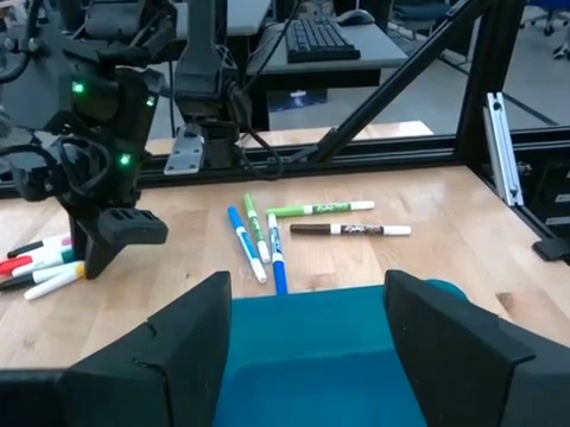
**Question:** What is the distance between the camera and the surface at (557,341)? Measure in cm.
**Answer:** 32.2 cm

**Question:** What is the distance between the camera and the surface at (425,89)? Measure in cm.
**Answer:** 318.4 cm

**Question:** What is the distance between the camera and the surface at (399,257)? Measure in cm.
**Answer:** 41.2 cm

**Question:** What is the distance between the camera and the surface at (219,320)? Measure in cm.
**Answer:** 8.8 cm

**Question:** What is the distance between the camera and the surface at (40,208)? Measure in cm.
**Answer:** 51.9 cm

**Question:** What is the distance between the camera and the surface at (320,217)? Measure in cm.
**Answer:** 47.6 cm

